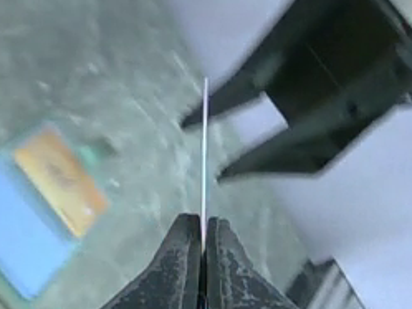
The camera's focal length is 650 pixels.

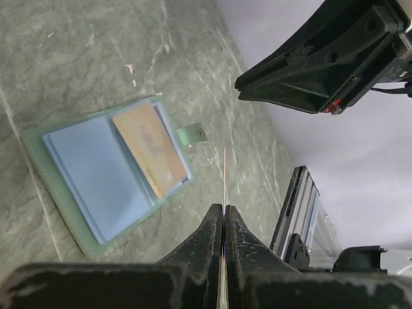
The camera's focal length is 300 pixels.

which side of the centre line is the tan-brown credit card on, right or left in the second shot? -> Left.
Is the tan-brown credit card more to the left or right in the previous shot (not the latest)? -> Left.
